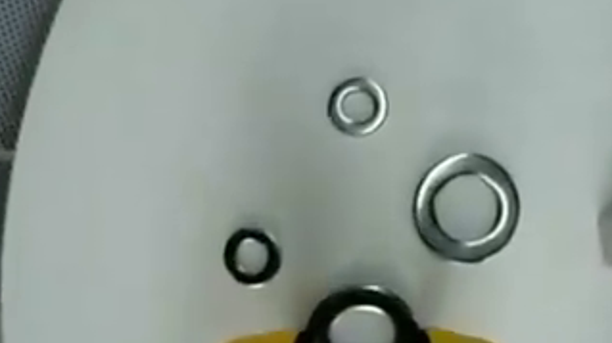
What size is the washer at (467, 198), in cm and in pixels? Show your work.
Real size ≈ 3.4 cm
Endpoints: (467, 154), (467, 261)
Size in pixels = 261 − 154 = 107 px
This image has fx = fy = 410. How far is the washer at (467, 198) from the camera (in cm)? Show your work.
Distance = focal length × real size ÷ size in pixels = 410 × 3.4 ÷ 107 = 13.0 cm
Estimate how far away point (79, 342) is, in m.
0.121
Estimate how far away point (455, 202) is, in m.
0.125
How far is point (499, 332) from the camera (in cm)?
11.9
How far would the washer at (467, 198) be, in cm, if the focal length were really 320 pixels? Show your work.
Distance = focal length × real size ÷ size in pixels = 320 × 3.4 ÷ 107 = 10.2 cm
